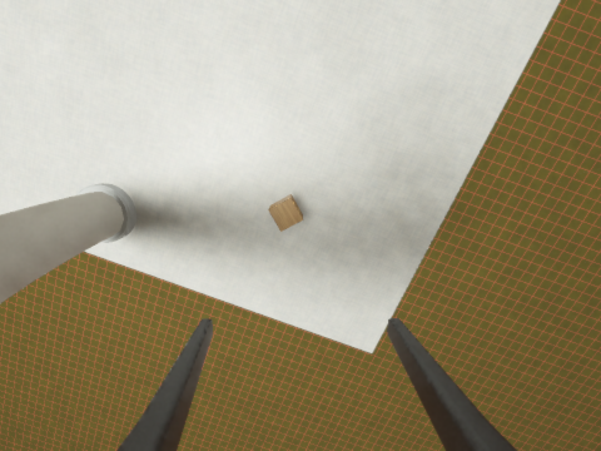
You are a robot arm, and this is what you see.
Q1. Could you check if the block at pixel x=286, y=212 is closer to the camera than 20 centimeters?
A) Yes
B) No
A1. B

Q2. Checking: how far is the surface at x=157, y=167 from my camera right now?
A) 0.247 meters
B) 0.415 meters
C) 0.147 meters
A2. B

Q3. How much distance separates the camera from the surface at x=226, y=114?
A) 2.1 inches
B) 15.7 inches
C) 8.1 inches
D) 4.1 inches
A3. B

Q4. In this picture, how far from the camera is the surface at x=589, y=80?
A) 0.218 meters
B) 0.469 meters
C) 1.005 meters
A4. C

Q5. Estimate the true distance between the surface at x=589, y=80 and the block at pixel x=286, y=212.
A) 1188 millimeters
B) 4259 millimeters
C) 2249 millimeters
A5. A

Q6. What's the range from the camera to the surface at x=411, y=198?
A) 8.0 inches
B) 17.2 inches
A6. B

